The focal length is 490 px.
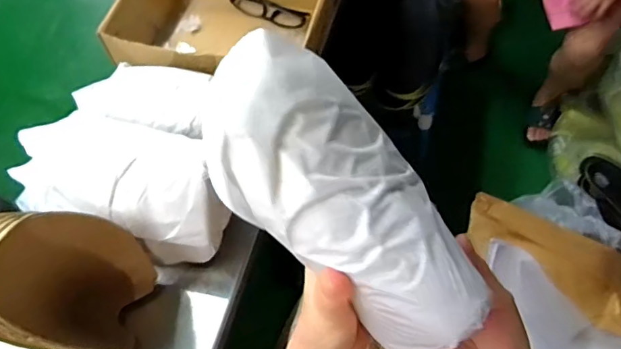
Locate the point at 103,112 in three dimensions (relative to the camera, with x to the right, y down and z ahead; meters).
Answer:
(-0.230, -0.069, 0.545)

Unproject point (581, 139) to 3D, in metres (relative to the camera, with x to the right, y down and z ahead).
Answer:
(0.747, -0.097, 1.339)

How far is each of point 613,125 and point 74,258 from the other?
4.299 ft

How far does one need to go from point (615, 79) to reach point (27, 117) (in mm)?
1307

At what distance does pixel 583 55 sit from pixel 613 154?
27.8cm

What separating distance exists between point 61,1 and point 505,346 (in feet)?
2.84

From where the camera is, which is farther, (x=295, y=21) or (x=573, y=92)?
(x=573, y=92)

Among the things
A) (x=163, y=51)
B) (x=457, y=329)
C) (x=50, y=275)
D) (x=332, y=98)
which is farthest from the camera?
(x=163, y=51)

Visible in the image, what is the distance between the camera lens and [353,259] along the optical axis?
27.7cm

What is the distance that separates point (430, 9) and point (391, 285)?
2.715 feet

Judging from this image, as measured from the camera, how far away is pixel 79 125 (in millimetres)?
533

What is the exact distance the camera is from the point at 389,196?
0.937ft

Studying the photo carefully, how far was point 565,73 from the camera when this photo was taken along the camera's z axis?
4.087 feet

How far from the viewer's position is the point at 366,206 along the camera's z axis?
27.7 centimetres

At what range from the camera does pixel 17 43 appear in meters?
0.78

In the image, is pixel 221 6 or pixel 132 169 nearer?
pixel 132 169

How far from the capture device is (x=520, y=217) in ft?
2.71

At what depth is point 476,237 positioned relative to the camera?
0.89 m

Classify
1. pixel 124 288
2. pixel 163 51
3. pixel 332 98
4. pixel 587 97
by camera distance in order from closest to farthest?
1. pixel 332 98
2. pixel 124 288
3. pixel 163 51
4. pixel 587 97

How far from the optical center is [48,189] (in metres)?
0.51

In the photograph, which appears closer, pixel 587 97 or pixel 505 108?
pixel 587 97

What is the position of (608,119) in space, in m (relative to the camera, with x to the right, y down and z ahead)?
(0.791, -0.147, 1.290)

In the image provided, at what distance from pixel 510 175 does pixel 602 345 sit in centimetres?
68.6
